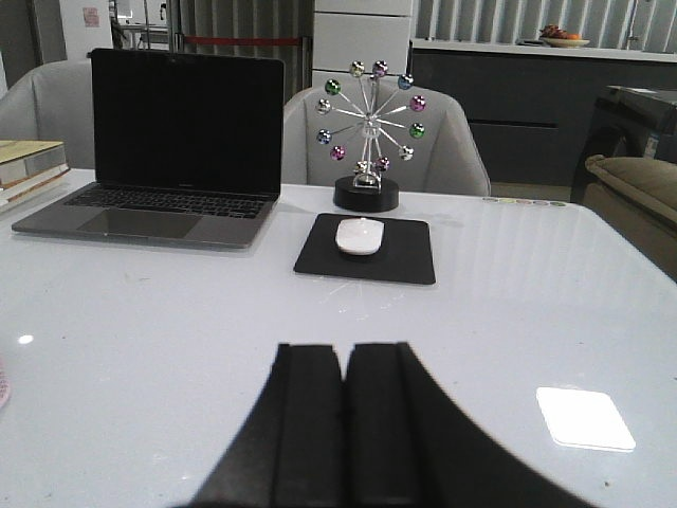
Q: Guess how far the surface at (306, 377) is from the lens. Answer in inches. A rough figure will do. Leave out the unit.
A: 4
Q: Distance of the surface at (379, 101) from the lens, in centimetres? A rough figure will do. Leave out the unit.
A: 107
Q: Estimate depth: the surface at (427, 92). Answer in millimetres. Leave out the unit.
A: 1025
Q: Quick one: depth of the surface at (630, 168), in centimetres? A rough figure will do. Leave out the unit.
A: 143
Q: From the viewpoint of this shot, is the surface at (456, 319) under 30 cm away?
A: Nope.
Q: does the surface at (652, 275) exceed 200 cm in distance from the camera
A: Nope.
